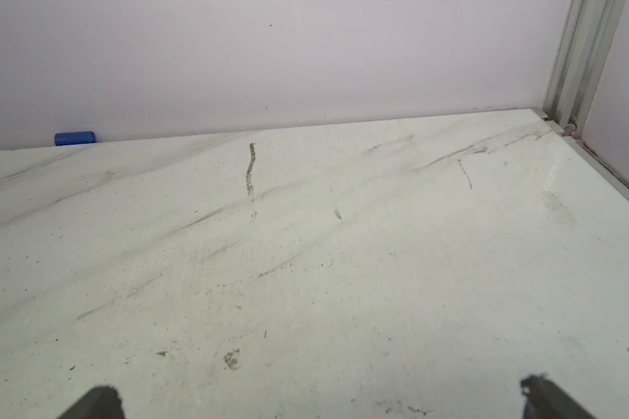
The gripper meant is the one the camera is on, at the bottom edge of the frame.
| jaw tip to the small blue cap near (74,138) distance | 16 inches |
